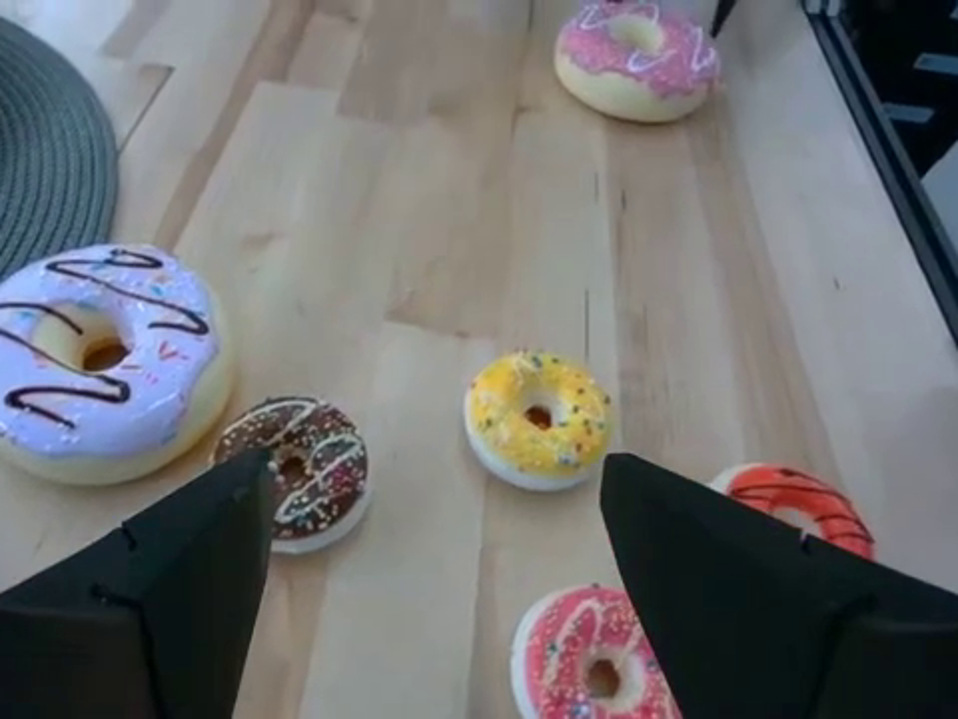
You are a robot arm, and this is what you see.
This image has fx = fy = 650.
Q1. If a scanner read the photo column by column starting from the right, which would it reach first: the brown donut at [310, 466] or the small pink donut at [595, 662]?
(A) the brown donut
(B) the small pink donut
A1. B

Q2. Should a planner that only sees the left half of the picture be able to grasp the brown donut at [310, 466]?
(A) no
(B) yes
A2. B

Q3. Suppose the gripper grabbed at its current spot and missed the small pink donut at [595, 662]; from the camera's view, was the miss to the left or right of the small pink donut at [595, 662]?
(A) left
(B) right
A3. A

